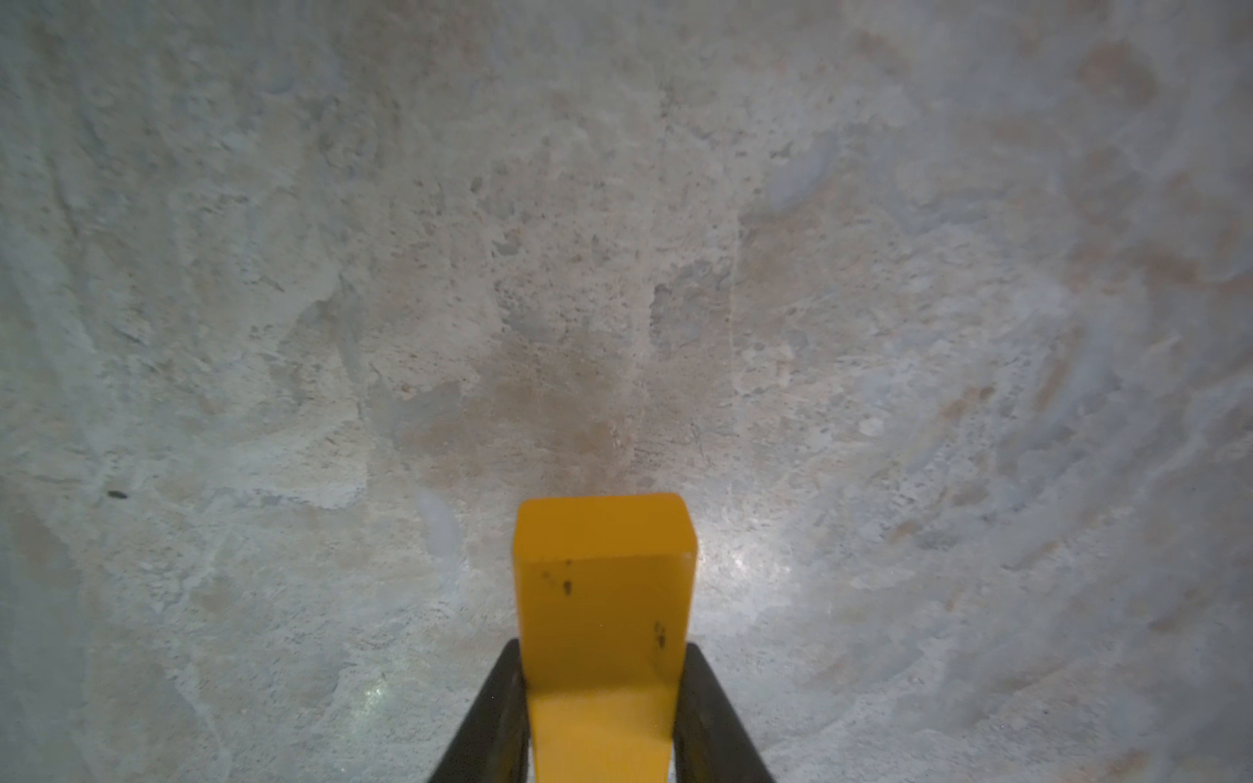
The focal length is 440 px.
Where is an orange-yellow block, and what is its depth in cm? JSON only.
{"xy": [602, 552], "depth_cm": 6.7}
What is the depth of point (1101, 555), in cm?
11.7
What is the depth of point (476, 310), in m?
0.096
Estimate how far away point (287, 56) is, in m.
0.081
